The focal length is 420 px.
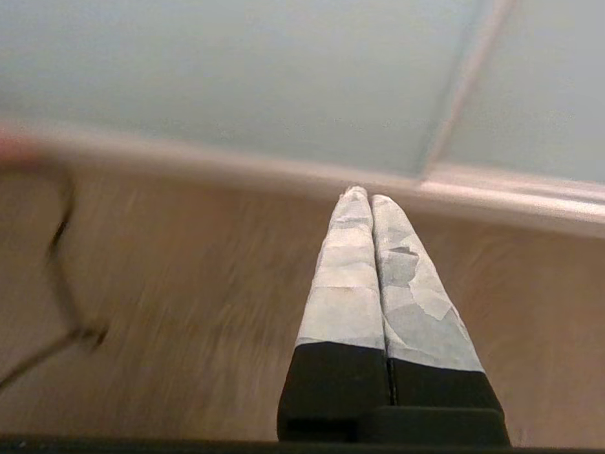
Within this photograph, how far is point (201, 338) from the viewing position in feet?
2.399

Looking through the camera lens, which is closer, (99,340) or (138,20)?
(138,20)

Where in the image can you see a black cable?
(63,226)

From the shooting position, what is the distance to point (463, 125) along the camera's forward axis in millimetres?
568

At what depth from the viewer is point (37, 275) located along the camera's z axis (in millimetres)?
784

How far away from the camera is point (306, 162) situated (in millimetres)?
748

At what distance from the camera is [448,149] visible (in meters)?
0.632

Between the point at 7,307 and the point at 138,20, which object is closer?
the point at 138,20

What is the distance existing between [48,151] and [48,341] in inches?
14.52

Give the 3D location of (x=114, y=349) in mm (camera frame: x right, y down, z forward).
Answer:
(-321, 210, 730)

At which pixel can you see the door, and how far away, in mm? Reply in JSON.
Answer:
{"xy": [205, 65], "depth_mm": 550}

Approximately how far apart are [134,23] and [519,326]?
29.57 inches

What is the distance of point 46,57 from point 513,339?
853 millimetres

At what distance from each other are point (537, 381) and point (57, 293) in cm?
85.7

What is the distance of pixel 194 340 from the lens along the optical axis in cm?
73.1

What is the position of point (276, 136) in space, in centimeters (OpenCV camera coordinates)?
(-4.0, -14.7, 68.2)

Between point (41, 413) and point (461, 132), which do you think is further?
point (41, 413)

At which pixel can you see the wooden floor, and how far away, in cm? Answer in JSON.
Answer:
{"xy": [560, 330], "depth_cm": 70.7}

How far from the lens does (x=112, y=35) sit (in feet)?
1.733

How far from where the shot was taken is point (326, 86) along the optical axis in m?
0.545
